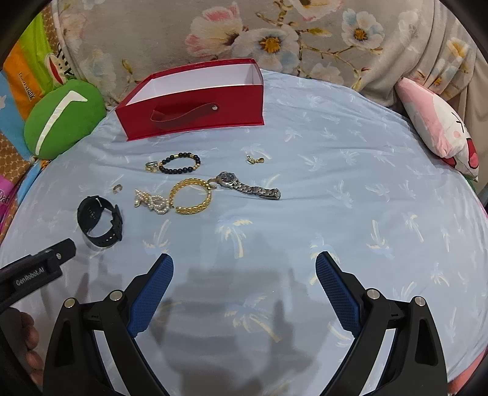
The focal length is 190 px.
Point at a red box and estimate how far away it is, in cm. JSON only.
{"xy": [214, 94], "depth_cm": 30.7}
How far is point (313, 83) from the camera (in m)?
0.47
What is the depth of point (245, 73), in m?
0.47
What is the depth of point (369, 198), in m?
0.23
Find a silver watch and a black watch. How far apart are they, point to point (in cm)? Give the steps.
Silver watch: at (226, 179), depth ≈ 25.2 cm
Black watch: at (90, 209), depth ≈ 19.8 cm
Offset across the image ≈ 19.3 cm
Depth offset = 25.2 − 19.8 = 5.4 cm
Distance = √(offset across the image² + depth offset²) = √(19.3² + 5.4²) = 20.0 cm
